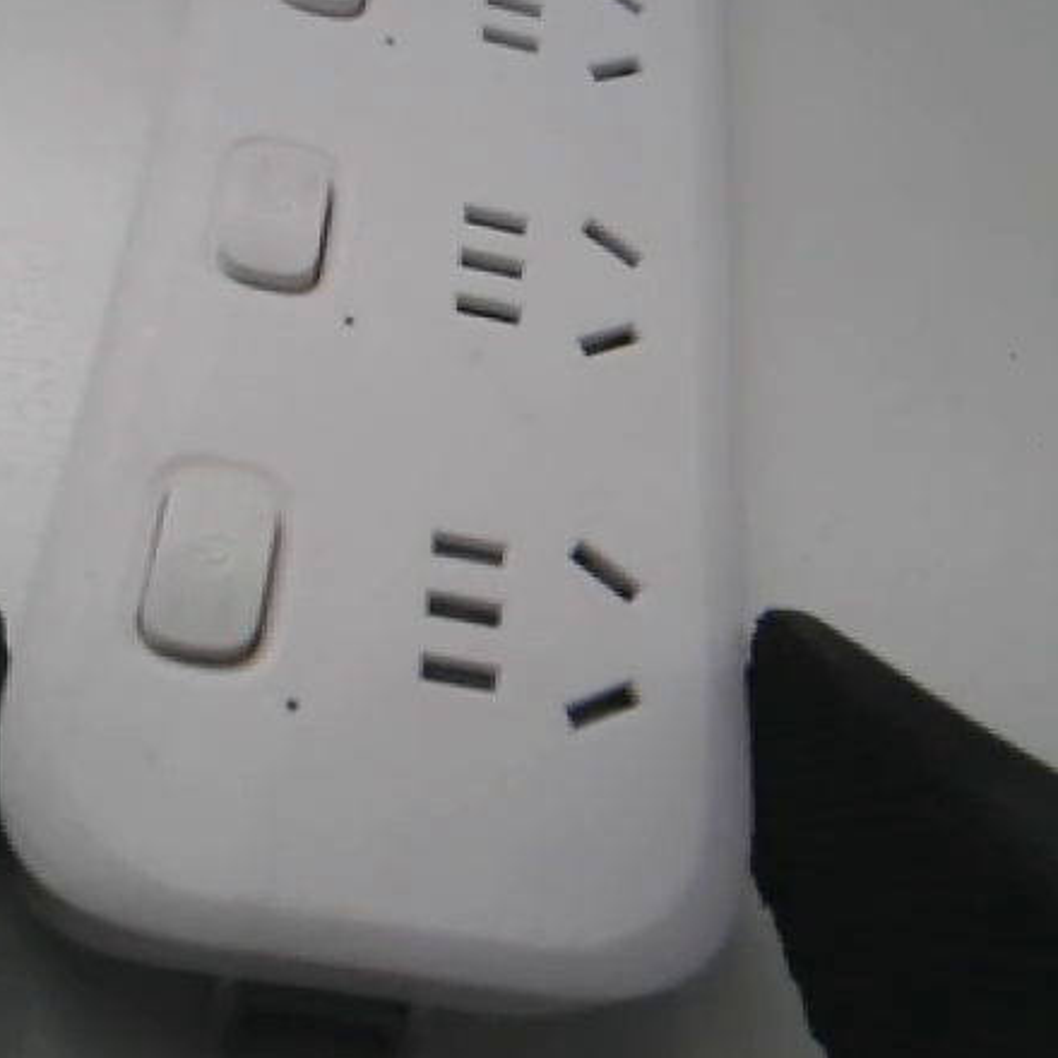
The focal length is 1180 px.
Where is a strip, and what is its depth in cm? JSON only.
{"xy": [395, 828], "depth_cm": 9.3}
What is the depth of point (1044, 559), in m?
0.15
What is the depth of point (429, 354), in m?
0.11
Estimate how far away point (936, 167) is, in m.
0.18
